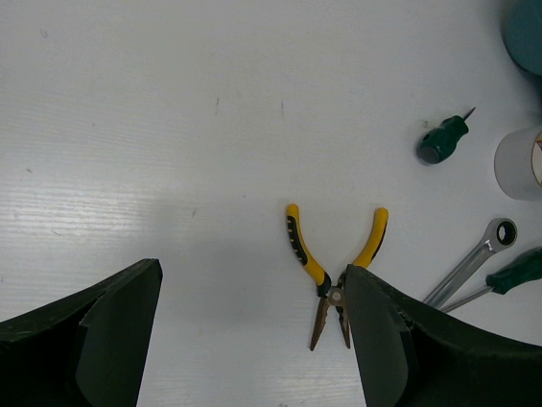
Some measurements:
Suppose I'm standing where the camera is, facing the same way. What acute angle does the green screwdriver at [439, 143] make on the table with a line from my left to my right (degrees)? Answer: About 45°.
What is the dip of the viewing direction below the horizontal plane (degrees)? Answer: About 73°.
